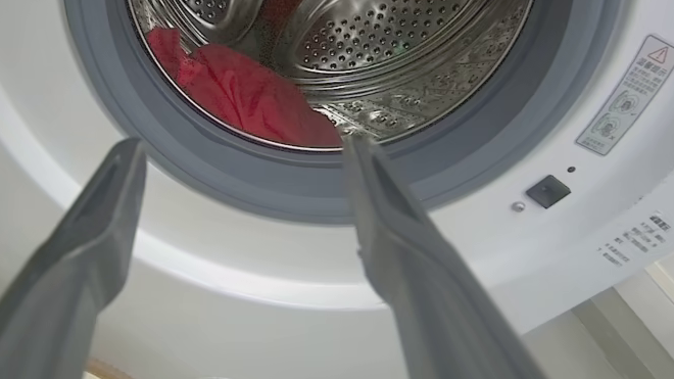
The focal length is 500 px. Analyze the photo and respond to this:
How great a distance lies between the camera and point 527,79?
14.01 inches

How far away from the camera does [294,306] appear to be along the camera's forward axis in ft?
1.498

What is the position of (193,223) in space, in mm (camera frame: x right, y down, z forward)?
(-123, 30, 423)

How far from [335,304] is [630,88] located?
27.4 cm

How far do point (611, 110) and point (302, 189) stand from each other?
221 millimetres

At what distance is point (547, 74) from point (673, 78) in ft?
0.249

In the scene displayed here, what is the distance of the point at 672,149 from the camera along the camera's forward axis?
35.6cm

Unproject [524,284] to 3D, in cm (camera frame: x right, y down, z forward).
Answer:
(14.2, 7.2, 42.9)

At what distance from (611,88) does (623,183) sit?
74 mm

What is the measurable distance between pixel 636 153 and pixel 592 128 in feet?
0.119

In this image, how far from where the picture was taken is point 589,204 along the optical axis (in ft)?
1.299

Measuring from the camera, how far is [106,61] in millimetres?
325

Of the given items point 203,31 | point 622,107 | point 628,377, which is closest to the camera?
point 622,107

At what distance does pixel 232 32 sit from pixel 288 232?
0.401 m

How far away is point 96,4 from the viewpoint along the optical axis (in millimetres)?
299

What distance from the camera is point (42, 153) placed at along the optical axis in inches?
14.64

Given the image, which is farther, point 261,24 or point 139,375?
point 261,24

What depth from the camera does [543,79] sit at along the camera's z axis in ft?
1.111

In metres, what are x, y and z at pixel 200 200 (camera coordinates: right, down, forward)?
(-0.113, 0.010, 0.409)

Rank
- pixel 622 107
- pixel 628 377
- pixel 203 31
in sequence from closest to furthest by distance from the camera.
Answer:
pixel 622 107 < pixel 203 31 < pixel 628 377

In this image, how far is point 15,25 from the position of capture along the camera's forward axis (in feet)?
1.007

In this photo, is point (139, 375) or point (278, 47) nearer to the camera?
point (139, 375)

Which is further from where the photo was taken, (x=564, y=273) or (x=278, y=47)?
(x=278, y=47)
